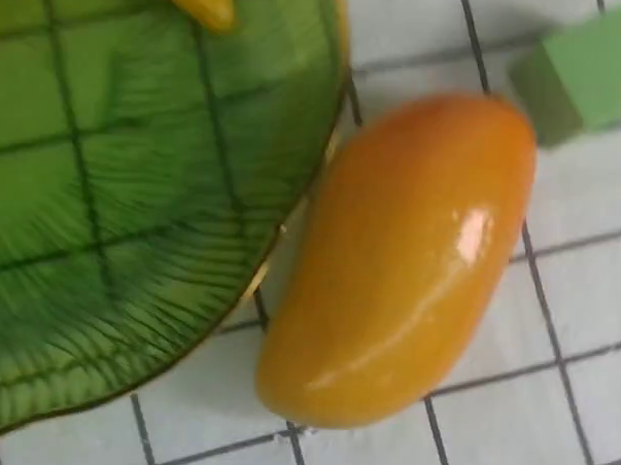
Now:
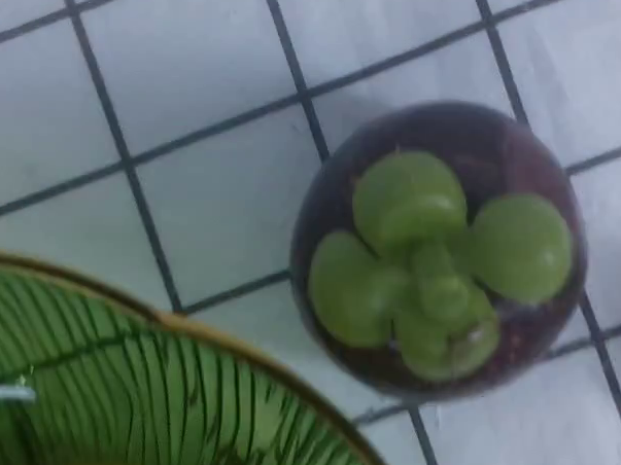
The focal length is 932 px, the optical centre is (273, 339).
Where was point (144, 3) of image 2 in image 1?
out of view
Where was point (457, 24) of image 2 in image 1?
out of view
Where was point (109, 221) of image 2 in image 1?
out of view
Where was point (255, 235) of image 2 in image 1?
out of view
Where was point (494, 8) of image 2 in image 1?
out of view
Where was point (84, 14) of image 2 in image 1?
out of view
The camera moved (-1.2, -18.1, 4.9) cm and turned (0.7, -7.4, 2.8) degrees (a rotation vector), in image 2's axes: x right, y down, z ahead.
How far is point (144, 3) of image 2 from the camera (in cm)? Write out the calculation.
Same point in image 1: out of view, so can't triangulate
Depth ~ 25.0 cm
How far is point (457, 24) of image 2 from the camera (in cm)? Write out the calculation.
Same point in image 1: out of view, so can't triangulate
Depth ~ 24.4 cm
